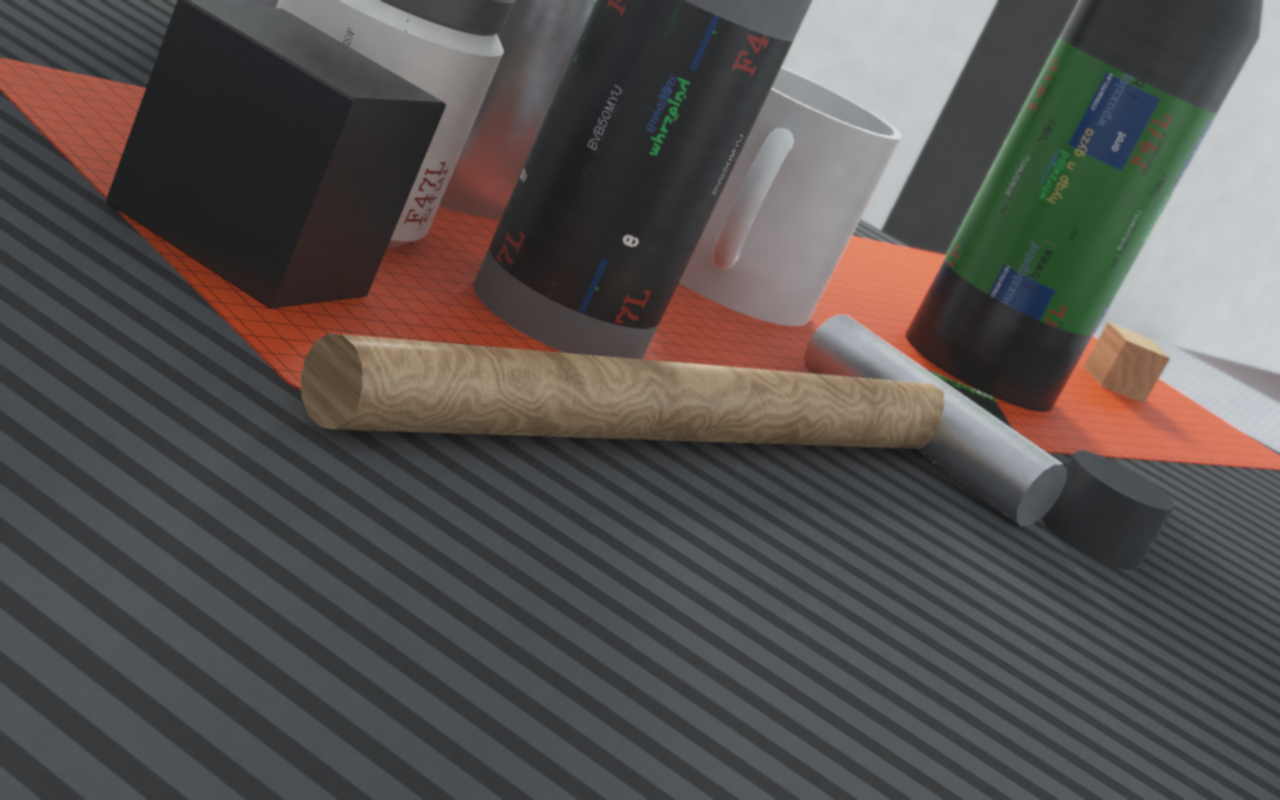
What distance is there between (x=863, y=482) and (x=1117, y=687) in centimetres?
11.7

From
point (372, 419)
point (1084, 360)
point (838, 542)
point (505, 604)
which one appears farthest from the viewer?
point (1084, 360)

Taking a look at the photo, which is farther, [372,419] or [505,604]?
[372,419]

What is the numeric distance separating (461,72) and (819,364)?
0.625ft

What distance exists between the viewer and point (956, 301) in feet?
2.700

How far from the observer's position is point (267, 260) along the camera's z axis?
53.8cm

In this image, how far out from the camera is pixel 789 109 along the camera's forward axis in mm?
738

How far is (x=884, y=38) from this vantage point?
4039 millimetres

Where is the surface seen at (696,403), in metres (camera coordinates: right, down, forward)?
(0.017, 0.001, 0.570)

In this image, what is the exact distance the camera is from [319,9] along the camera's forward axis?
1.963 feet

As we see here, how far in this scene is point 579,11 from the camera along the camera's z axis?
70.1 centimetres

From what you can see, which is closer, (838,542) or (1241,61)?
(838,542)

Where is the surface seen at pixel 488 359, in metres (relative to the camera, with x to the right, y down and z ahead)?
(-0.041, -0.011, 0.506)

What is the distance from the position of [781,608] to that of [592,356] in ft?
0.315

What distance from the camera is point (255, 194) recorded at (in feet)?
1.763

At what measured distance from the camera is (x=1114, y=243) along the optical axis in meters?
0.801

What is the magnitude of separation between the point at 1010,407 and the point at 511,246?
0.955 ft
